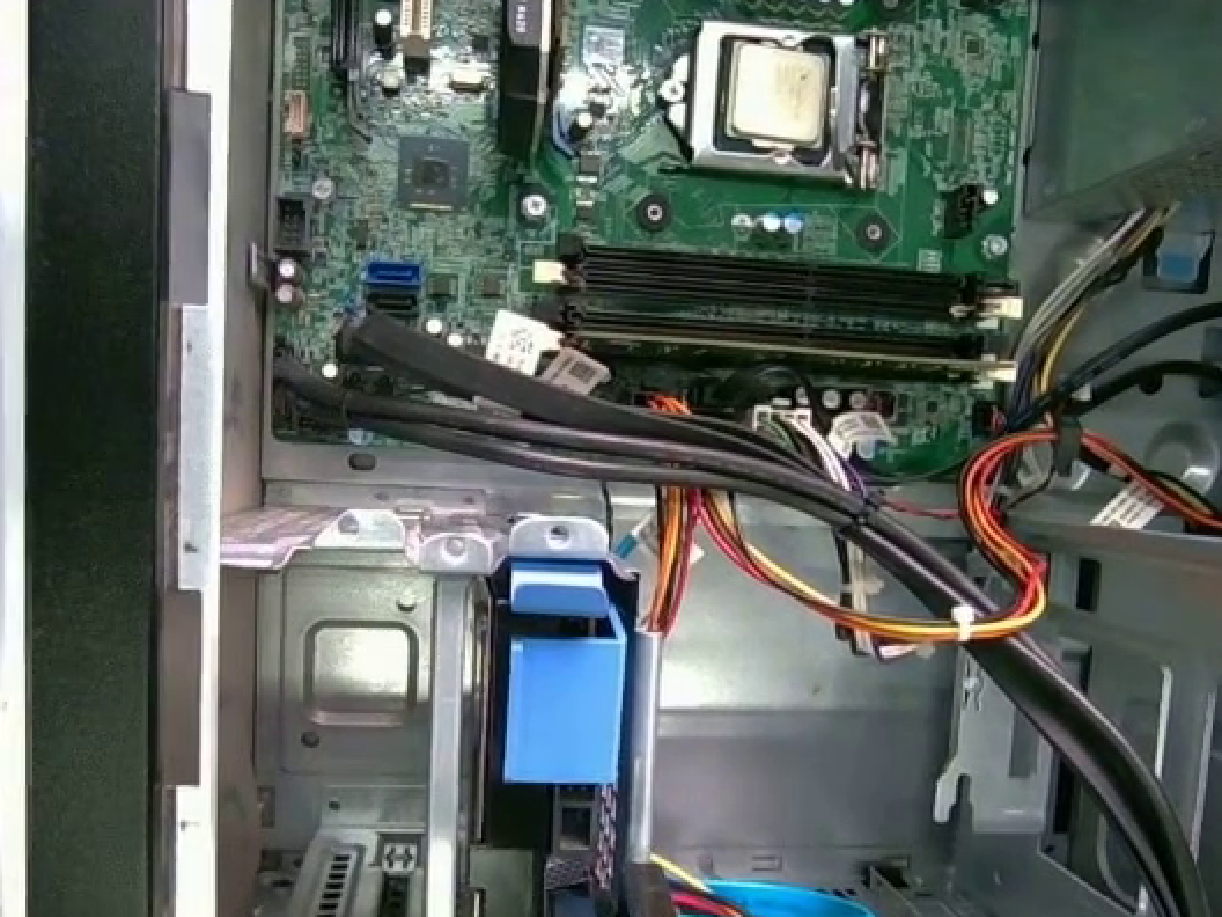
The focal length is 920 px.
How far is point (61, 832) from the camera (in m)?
0.139
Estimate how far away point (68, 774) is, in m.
0.138
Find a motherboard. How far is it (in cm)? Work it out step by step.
Position in the image: (732, 179)
Opposite edges: (270, 201), (1013, 223)
Apparent span = sqrt((1013 - 270)**2 + (223 - 201)**2) = 743 px
True span ~ 24.6 cm
Depth = focal length * true span / apparent span = 920 * 24.6 / 743 = 30.5 cm
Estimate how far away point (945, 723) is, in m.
0.342
